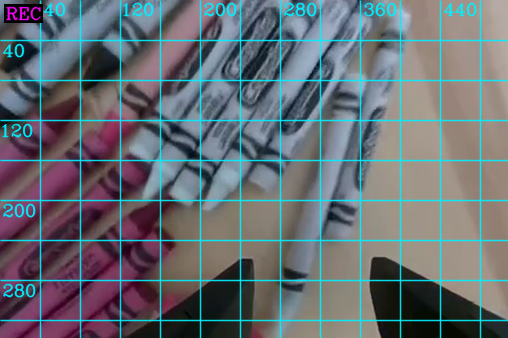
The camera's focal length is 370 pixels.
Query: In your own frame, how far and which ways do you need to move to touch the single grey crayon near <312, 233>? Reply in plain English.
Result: 0.0cm to the left, 0.3cm up and 2.0cm forward to get there.
